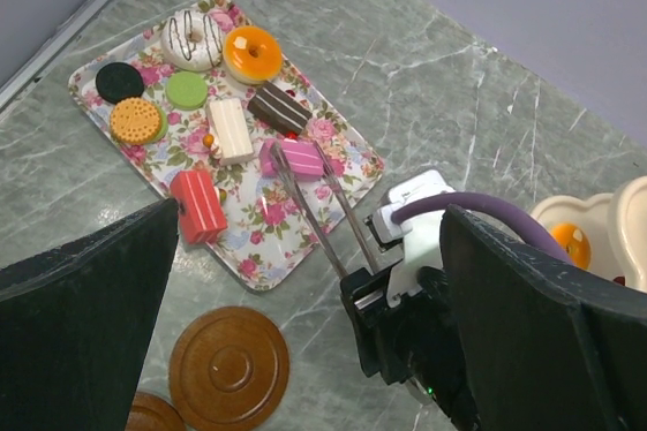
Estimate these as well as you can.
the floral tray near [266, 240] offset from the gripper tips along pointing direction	6.0 inches
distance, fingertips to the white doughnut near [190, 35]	16.2 inches
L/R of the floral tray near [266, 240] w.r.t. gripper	left
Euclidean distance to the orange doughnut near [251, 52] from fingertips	15.7 inches
